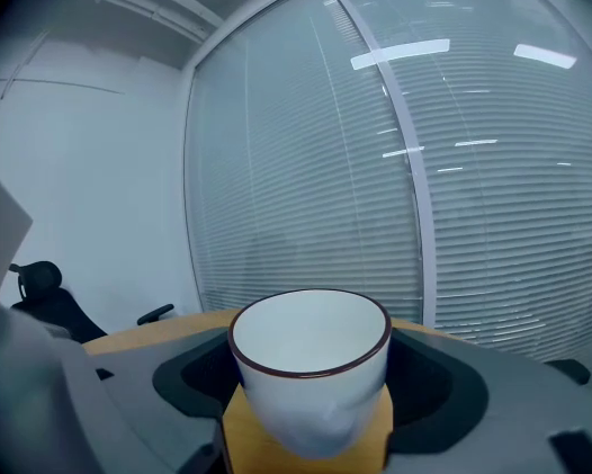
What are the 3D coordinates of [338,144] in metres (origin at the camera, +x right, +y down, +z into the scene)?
(0.120, -0.277, 0.460)

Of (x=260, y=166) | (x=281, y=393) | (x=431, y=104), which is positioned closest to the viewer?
(x=281, y=393)

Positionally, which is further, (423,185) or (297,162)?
(297,162)

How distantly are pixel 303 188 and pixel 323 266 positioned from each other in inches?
9.91

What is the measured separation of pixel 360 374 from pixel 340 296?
0.038 metres

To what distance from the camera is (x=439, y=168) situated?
31.2 cm

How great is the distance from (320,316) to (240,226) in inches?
26.23

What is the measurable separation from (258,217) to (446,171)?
0.605m

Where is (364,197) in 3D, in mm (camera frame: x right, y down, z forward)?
(184, -109, 432)

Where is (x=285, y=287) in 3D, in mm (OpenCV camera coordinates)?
(-40, 179, 586)

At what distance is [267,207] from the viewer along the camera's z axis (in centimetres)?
60.8

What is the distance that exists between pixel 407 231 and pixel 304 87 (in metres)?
0.602

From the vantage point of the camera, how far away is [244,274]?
0.693m

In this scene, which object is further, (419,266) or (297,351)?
(419,266)

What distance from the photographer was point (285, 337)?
6.4 centimetres

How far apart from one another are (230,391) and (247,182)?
26.74 inches

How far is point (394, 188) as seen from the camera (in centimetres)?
38.8

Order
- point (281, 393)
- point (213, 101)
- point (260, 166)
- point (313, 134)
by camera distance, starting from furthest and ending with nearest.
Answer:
point (213, 101) → point (260, 166) → point (313, 134) → point (281, 393)

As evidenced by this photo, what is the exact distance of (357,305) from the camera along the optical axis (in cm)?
7.2

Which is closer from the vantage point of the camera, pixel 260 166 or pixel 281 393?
pixel 281 393

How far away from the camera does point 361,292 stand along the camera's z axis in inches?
17.59

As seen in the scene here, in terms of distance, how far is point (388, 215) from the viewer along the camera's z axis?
40.1 centimetres

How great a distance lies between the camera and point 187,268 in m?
0.903
